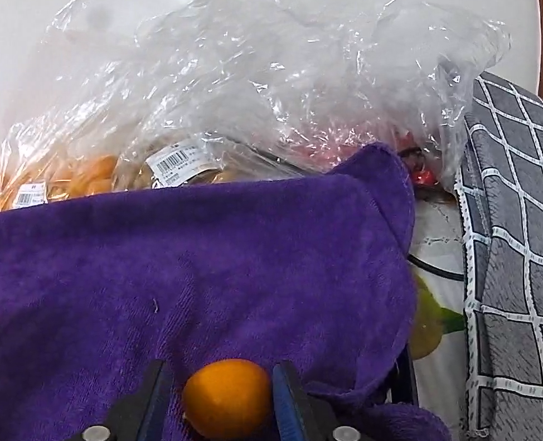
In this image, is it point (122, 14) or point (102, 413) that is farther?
point (122, 14)

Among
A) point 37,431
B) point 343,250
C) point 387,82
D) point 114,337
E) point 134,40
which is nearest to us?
point 37,431

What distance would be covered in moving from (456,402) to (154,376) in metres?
0.13

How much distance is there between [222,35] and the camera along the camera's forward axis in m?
0.27

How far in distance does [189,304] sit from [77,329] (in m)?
0.07

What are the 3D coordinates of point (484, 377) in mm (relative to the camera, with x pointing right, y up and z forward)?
(94, -60, 115)

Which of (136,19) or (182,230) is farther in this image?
(136,19)

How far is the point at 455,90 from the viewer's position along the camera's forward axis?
0.18m

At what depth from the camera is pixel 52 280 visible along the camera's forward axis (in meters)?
0.20

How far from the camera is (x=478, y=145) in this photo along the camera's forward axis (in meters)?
0.20

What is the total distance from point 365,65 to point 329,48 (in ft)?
0.10

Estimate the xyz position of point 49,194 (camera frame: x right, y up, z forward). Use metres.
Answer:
(-0.191, 0.030, 0.256)

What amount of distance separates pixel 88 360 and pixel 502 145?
293mm

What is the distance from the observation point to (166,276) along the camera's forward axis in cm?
19.6

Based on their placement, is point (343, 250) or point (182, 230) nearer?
point (343, 250)

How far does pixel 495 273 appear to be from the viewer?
0.15 meters

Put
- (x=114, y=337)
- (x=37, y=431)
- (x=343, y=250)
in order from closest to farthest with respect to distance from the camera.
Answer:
1. (x=37, y=431)
2. (x=114, y=337)
3. (x=343, y=250)

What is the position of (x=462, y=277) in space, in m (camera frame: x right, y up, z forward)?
(0.119, -0.030, 0.187)

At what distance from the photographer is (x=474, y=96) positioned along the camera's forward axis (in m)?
0.23

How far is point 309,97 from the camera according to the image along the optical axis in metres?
0.25

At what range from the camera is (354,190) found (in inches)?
7.97

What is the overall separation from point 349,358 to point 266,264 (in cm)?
8.0

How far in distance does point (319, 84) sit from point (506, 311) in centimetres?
19.4
